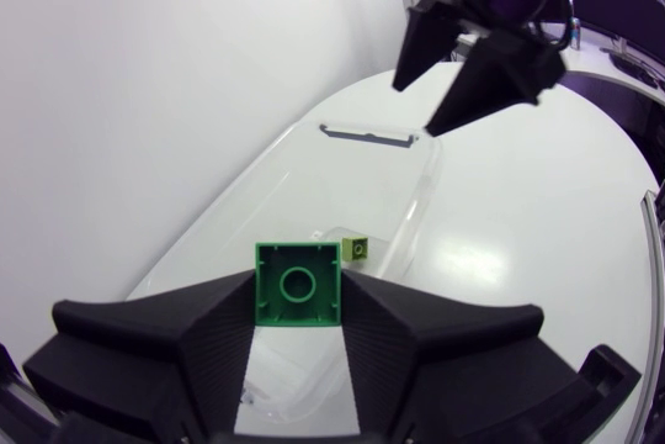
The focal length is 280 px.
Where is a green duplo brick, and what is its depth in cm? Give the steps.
Location: (298, 284)
Opposite edges: (298, 243), (298, 326)
Apparent span = 326 − 243 = 83 px
Real span ≈ 3.2 cm
Depth = focal length × real span ÷ apparent span = 280 × 3.2 ÷ 83 = 10.8 cm
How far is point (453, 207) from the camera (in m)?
0.389
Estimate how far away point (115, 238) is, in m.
0.441
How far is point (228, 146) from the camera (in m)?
0.603
